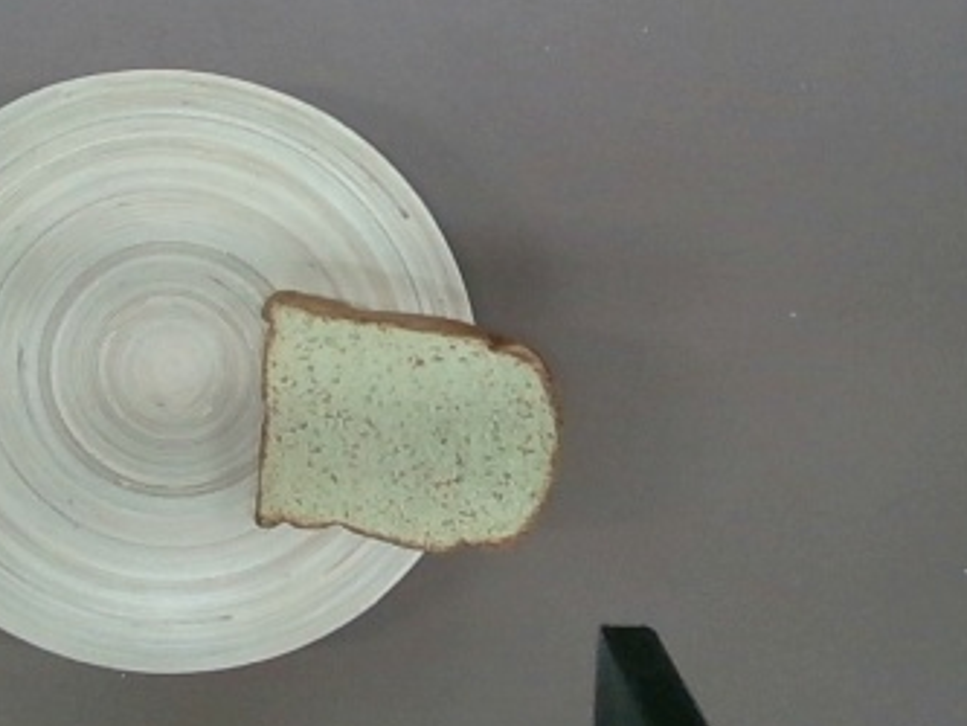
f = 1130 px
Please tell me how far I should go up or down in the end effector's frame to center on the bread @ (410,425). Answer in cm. 6.3 cm down
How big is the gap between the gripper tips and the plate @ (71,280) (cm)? 39.8 cm
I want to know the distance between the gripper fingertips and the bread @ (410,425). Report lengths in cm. 36.2 cm
